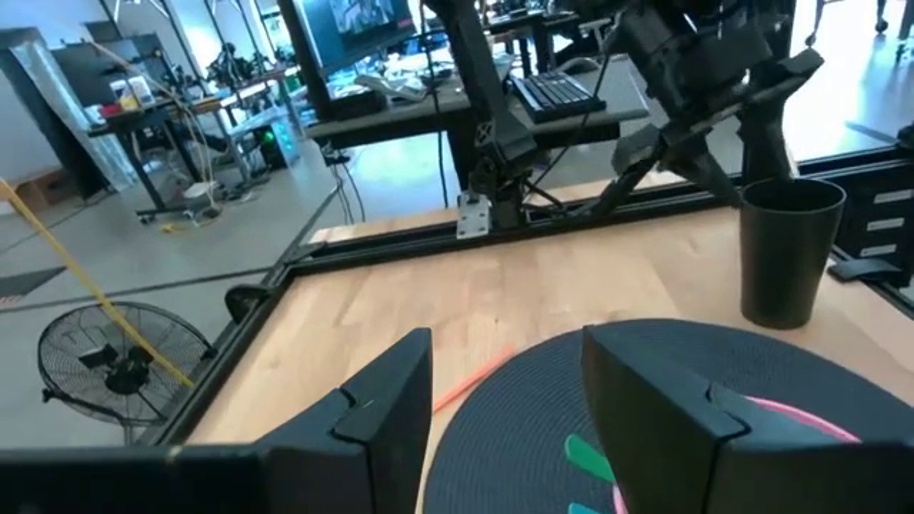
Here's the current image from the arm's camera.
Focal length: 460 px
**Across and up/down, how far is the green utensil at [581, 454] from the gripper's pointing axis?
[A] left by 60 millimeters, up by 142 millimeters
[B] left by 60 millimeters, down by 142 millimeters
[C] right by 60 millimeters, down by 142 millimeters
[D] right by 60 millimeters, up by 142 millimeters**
[C] right by 60 millimeters, down by 142 millimeters

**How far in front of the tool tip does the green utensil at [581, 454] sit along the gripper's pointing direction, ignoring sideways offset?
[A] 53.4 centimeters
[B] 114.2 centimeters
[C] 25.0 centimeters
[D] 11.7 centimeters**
[D] 11.7 centimeters

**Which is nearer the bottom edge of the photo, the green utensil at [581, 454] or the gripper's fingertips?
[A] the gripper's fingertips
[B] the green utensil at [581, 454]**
[B] the green utensil at [581, 454]

